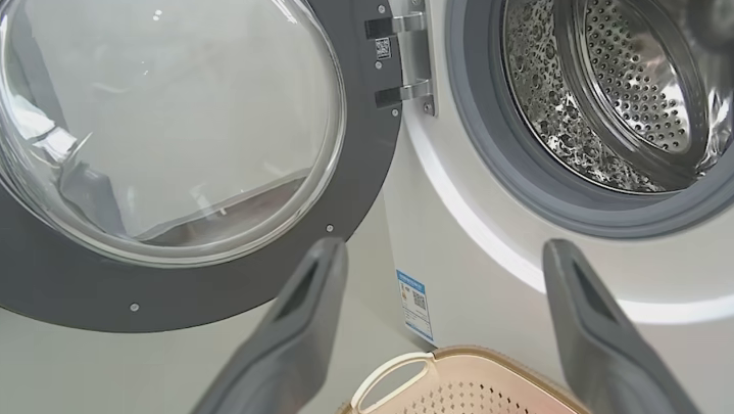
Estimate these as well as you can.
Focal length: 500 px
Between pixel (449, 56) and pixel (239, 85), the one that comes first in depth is pixel (239, 85).
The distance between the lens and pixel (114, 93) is 40.6 cm.
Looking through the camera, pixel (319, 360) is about 8.9 cm away.
